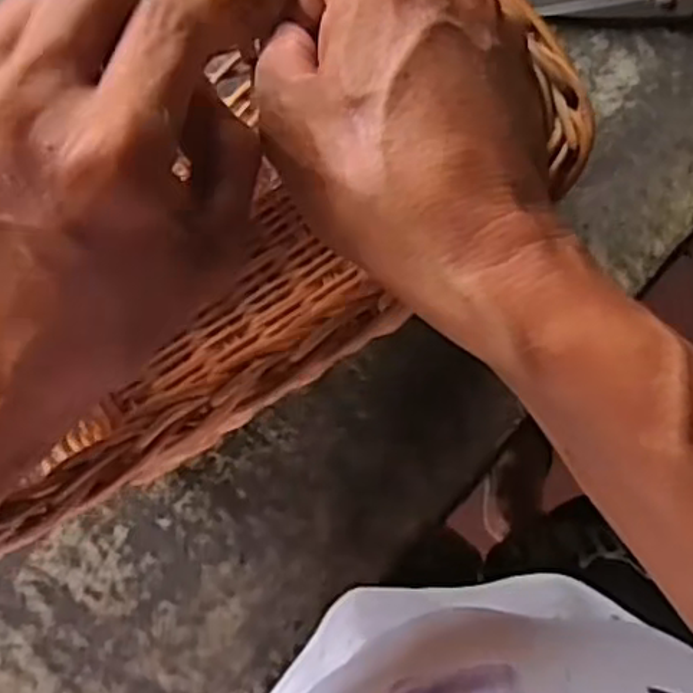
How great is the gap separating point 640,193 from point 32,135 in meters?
0.45

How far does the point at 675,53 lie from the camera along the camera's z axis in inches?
21.60

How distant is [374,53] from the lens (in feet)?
0.70

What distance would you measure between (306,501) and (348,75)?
1.244 ft

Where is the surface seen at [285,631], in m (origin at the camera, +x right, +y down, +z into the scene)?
(-0.038, 0.171, 0.557)

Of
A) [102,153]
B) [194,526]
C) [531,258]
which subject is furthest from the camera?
[194,526]

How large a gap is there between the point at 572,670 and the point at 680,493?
0.491 ft

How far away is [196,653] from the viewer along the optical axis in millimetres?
559

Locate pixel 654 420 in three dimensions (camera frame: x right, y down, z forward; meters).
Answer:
(0.069, 0.016, 0.202)

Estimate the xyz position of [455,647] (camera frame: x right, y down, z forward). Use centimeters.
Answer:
(4.3, 11.7, 36.4)

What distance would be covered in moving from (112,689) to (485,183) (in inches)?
18.24

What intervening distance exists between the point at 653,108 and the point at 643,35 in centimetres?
4.9

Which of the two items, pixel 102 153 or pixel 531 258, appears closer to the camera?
pixel 102 153

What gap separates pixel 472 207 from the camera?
206 mm

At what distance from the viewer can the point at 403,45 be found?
212 mm

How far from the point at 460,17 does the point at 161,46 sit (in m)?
0.08

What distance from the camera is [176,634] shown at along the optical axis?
0.56 m

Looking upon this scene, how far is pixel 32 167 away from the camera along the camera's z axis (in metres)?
0.18

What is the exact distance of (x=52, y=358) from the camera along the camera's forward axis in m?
0.21

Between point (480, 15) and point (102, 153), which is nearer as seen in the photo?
point (102, 153)

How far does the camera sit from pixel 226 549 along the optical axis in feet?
1.83

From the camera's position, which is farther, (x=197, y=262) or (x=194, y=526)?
(x=194, y=526)

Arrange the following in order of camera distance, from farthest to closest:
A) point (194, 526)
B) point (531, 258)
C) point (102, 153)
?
point (194, 526), point (531, 258), point (102, 153)
